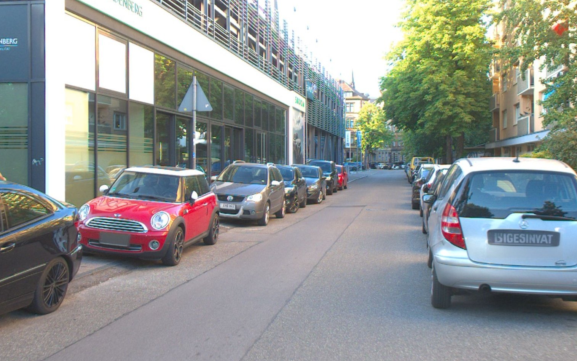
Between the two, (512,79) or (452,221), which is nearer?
(452,221)

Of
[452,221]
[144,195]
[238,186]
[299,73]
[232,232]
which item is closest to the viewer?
[452,221]

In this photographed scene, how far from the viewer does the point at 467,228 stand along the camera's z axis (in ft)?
20.7

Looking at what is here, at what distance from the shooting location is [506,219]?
620 cm

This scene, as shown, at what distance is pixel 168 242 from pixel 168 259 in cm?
26

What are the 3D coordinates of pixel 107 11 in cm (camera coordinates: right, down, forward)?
(-435, -387, 1461)

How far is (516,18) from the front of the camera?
79.3 feet

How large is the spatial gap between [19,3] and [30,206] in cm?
750

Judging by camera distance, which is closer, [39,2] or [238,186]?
[39,2]

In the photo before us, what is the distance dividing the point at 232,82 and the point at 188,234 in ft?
53.4

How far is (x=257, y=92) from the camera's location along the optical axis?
30421 millimetres

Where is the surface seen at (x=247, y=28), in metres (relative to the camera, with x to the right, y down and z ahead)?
(-2.23, -7.87, 33.16)

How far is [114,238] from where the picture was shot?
30.2ft

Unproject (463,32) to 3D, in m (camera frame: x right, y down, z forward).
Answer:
(11.64, -9.36, 40.71)

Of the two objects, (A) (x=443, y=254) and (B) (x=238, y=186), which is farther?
(B) (x=238, y=186)

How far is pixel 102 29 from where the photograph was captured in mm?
14364

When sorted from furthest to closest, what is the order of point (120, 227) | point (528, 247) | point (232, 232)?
point (232, 232) > point (120, 227) > point (528, 247)

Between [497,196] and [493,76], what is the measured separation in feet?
164

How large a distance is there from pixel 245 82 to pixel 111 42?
12865 millimetres

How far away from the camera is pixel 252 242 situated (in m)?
12.3

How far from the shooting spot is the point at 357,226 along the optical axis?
14894 mm

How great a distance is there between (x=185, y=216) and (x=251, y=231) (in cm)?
450

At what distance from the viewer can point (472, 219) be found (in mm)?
6314
